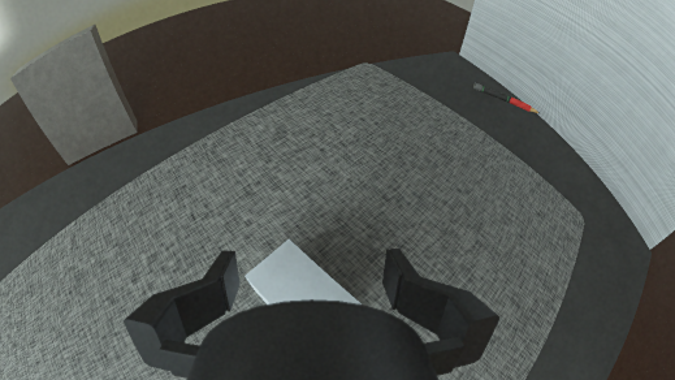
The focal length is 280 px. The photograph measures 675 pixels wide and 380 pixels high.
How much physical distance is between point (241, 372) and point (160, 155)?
0.30 meters

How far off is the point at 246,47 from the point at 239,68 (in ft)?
1.37

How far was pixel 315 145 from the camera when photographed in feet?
0.95

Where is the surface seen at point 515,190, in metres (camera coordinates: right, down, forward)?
(0.206, 0.002, 0.275)

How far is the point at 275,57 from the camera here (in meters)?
2.09

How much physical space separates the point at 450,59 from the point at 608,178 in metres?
0.37

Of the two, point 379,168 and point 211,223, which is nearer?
point 211,223

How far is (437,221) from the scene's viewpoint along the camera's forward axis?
24.5 cm

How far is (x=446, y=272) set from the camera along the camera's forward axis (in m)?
0.21

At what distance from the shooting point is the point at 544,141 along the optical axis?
34.0 centimetres

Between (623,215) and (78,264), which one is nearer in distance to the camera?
(78,264)

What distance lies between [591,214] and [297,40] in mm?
2598

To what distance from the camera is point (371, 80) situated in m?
0.38

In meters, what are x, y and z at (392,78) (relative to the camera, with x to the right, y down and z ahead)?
(0.084, -0.165, 0.387)

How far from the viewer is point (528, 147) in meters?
0.33

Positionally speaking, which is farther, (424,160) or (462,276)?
(424,160)

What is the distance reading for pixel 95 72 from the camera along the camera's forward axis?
1.03 m
